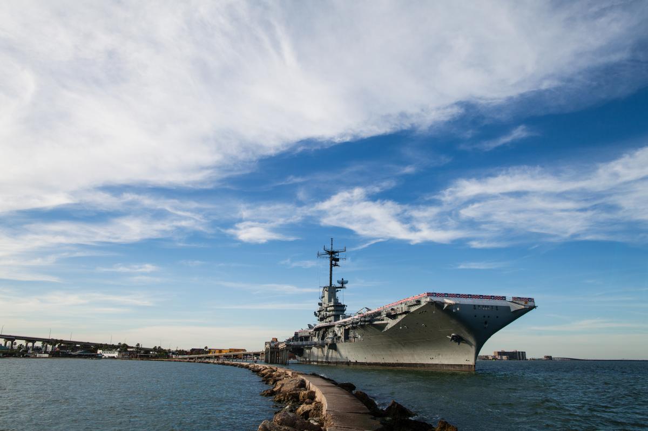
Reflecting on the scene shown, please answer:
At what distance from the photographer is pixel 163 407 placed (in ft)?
58.9

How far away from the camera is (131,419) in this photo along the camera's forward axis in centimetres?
1482

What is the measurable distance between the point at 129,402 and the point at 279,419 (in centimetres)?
1160

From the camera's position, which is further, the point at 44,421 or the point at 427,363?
the point at 427,363

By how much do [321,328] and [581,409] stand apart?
3911 centimetres

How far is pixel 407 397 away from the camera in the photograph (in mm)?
19547

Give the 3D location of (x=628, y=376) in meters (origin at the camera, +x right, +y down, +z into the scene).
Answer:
(37.01, 19.54, 47.81)

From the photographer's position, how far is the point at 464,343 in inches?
1169

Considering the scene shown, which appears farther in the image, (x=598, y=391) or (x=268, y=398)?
(x=598, y=391)

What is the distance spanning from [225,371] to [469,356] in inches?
1169

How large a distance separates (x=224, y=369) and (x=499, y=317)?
124 feet

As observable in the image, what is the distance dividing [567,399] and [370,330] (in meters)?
18.4

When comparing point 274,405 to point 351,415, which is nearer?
point 351,415

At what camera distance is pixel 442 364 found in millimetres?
31438

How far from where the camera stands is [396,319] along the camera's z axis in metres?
32.3

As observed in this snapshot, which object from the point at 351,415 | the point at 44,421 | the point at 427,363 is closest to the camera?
the point at 351,415

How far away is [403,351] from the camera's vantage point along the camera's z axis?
34625 millimetres

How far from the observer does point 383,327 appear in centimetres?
3459

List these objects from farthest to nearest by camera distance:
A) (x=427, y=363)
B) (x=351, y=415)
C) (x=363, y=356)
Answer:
(x=363, y=356) → (x=427, y=363) → (x=351, y=415)

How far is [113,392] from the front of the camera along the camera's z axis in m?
23.9

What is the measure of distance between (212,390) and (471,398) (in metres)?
15.8

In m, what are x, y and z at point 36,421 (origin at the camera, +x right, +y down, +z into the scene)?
(-10.66, 7.63, 14.60)

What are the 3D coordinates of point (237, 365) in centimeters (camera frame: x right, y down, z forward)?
(-1380, 2406, 6312)
